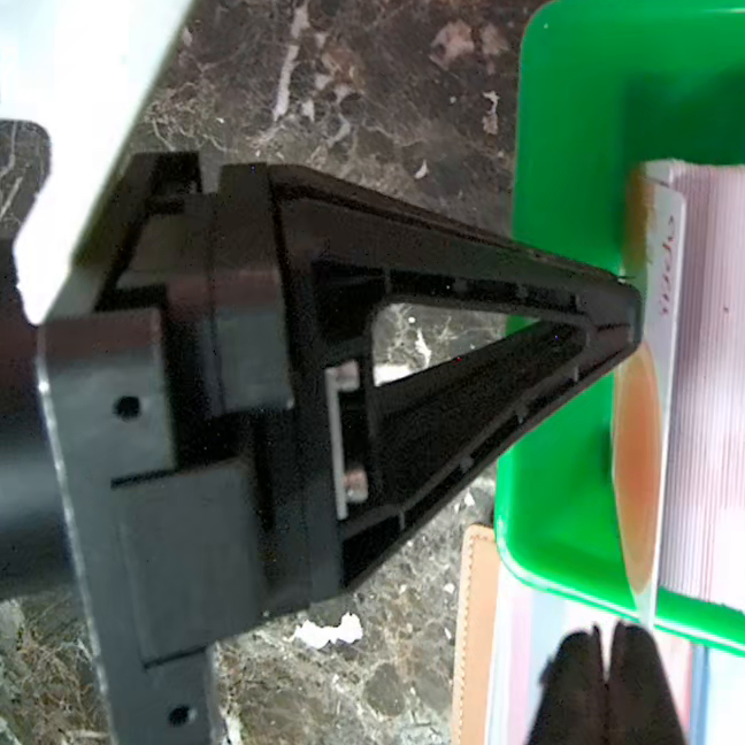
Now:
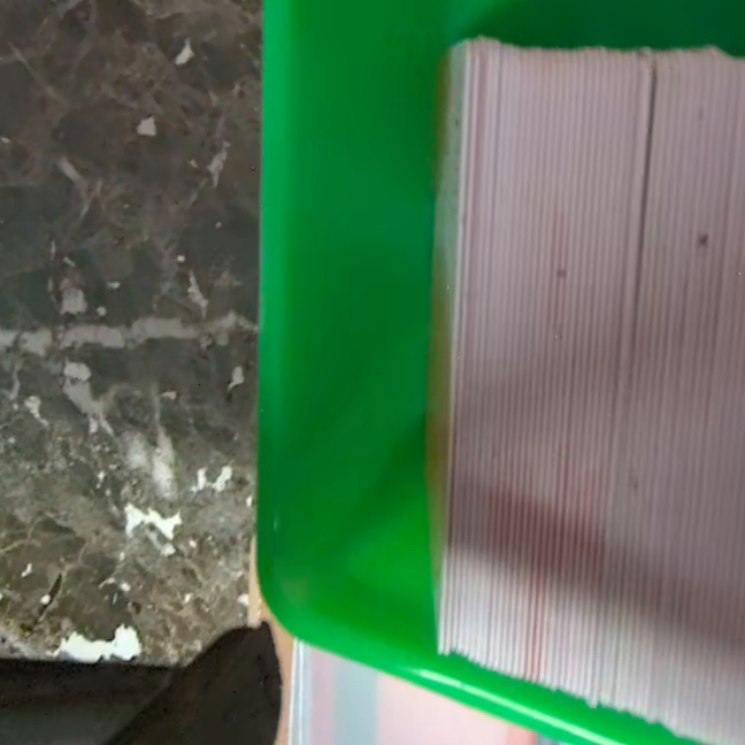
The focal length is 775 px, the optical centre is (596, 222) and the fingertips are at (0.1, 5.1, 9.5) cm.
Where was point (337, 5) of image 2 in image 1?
[563, 140]
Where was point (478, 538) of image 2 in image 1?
[668, 495]
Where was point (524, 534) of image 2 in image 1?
[701, 491]
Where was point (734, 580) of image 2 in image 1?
out of view
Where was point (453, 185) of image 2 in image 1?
[649, 254]
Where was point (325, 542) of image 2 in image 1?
[538, 516]
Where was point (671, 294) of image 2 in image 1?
out of view
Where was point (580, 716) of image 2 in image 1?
[736, 628]
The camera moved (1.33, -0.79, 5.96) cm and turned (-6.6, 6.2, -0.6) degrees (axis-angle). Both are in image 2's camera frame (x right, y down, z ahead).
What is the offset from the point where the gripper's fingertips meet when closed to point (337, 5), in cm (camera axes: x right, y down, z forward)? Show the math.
In image 1: (563, 140)
Lens distortion: small
Corrected for the turn = (563, 140) rotated by (6.6, -6.2, 0.6) degrees = (478, 46)
Disparity in x = 478 - 337 = 141 px
Pixels from centre = 478 - 596 = -118 px
Depth = (focal length * move right - pixels from centre * move ahead) / disparity = (775 * 1.33 - (-118) * 5.96) / 141 = (1030.75 - (-703.28)) / 141 = 1734.03 / 141 = 12.3 cm
Right of the camera ≈ -4.1 cm
Down from the camera ≈ -3.2 cm
Offset = (right, down, depth) - fingertips = (-4.1, -3.2, 12.3) - (0.1, 5.1, 9.5) = (-4.2, -8.3, 2.8) cm
Between the fingers? no
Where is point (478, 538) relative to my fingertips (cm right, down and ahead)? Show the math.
In image 1: (668, 495)
Lens distortion: small
Corrected for the turn = (668, 495) rotated by (6.6, -6.2, 0.6) degrees = (581, 398)
Disparity in y = 398 - 538 = -140 px
Pixels from centre = 398 - 222 = 176 px
Depth = (focal length * move down - pixels from centre * move ahead) / disparity = (775 * (-0.79) - 176 * 5.96) / (-140) = (-612.25 - 1048.96) / (-140) = -1661.21 / (-140) = 11.9 cm
Right of the camera ≈ -1.8 cm
Down from the camera ≈ 4.5 cm
Offset = (right, down, depth) - fingertips = (-1.8, 4.5, 11.9) - (0.1, 5.1, 9.5) = (-1.9, -0.6, 2.4) cm
Between the fingers? no
